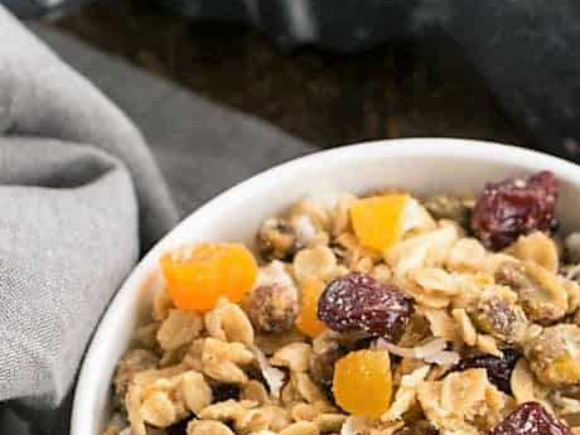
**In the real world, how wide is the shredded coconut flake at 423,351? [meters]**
~0.004 m

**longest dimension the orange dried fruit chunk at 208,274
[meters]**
~0.016 m

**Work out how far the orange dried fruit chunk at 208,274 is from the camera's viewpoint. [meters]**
~0.401 m

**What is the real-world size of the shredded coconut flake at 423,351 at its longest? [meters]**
~0.014 m

